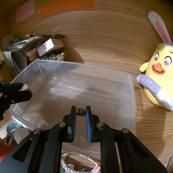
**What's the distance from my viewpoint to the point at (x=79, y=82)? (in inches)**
8.6 in

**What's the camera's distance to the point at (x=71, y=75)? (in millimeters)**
209 mm

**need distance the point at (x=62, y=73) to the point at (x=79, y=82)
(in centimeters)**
5.3 cm

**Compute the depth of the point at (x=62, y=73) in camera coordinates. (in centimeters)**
21.4 cm

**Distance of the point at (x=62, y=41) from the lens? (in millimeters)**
271 mm

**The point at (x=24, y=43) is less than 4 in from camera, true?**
No

